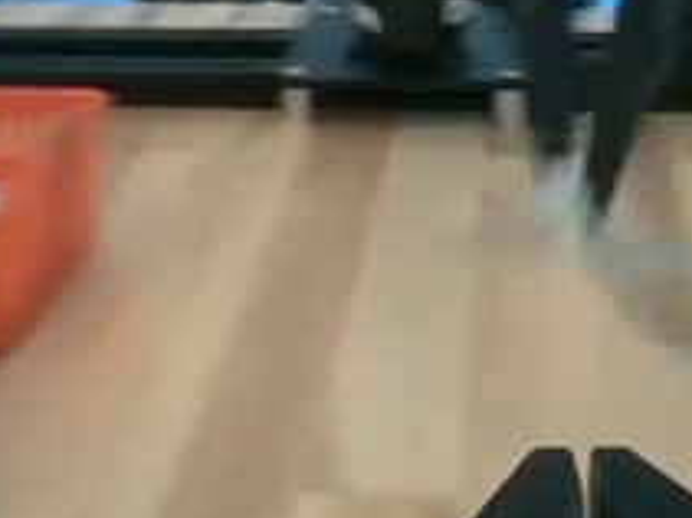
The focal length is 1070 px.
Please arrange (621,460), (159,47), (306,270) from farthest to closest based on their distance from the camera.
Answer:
(159,47), (306,270), (621,460)

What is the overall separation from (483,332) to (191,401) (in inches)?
4.08

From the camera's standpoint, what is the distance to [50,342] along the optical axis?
0.393 meters

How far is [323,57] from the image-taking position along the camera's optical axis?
1.863 feet

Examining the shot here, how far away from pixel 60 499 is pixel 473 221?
0.213m

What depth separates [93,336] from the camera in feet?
1.297

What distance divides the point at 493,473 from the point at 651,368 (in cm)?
7.6

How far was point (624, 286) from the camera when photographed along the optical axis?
0.399m

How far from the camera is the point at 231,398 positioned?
1.166 feet

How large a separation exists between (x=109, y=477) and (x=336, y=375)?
8.1cm

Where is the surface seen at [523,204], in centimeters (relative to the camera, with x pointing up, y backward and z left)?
(2.4, -46.5, -7.9)

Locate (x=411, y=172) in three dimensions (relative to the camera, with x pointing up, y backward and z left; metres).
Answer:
(0.040, -0.504, -0.032)

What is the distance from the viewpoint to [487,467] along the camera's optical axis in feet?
1.028

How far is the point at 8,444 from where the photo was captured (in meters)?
0.342

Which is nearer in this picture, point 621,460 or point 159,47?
point 621,460

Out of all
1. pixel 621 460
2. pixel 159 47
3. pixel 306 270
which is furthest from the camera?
pixel 159 47

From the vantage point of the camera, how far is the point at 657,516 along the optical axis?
0.084 m

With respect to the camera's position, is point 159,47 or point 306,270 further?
point 159,47

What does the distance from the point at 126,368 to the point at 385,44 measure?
0.261 metres

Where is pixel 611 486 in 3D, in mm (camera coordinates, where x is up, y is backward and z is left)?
(-20, -91, -24)

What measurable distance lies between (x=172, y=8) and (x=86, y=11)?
0.055 m

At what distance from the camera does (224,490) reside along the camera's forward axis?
31.4 cm
